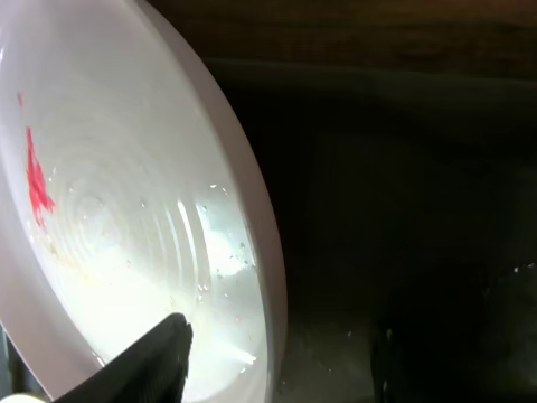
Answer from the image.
The TCP must translate sideways to align with the plate located at (105, 188), by 2.4 inches left.
The up/down offset of the plate located at (105, 188) from the tool axis, in the gripper's own frame, is 0.8 inches up.
